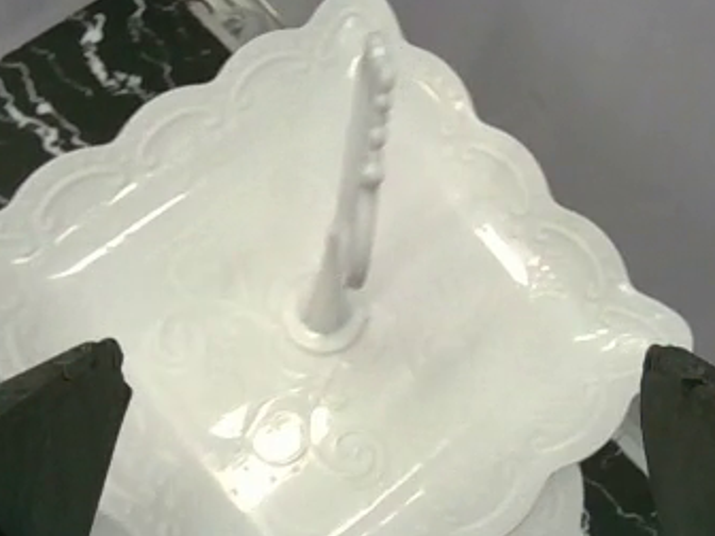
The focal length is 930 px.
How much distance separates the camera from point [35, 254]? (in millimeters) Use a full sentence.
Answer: The range from the camera to point [35, 254] is 240 mm.
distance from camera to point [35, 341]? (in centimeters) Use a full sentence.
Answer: The depth of point [35, 341] is 23.1 cm.
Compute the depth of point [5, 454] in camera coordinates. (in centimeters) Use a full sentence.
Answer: The distance from the camera to point [5, 454] is 11.1 cm.
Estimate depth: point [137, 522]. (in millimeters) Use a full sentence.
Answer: The depth of point [137, 522] is 217 mm.
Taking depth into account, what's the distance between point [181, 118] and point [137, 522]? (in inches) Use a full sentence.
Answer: Point [181, 118] and point [137, 522] are 4.3 in apart.
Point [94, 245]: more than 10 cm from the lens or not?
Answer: yes
